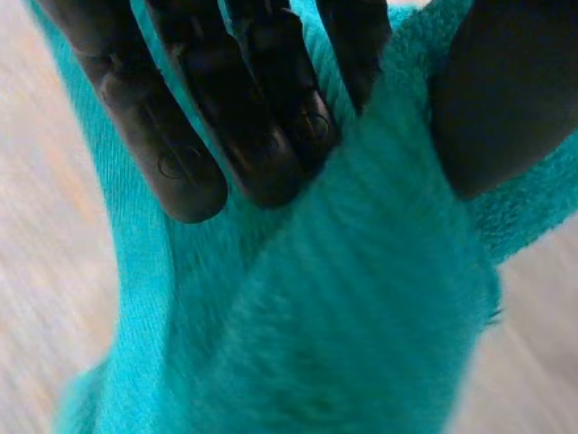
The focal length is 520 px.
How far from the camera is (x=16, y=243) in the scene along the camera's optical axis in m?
0.632

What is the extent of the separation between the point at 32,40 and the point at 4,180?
188mm

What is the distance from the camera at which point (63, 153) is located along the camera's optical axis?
25.64 inches

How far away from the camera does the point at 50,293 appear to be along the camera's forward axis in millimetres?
617

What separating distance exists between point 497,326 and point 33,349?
526 mm

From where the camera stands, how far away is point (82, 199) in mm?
638

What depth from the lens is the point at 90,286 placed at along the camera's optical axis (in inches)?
24.22

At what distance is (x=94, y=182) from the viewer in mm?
640

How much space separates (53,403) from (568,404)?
0.572 metres

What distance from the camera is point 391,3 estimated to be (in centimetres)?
65.8

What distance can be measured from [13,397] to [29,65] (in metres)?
0.404

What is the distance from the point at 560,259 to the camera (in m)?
0.583

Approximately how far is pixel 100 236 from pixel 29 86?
8.66 inches

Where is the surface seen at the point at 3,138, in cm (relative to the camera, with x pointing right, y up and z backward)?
(-35.0, 9.7, -66.1)

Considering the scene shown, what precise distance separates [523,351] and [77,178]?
0.563 meters

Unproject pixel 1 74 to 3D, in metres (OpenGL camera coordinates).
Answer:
(-0.362, 0.181, -0.679)

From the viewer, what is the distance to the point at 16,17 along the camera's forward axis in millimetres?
695

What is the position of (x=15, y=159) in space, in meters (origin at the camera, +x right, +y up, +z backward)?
(-0.333, 0.070, -0.654)
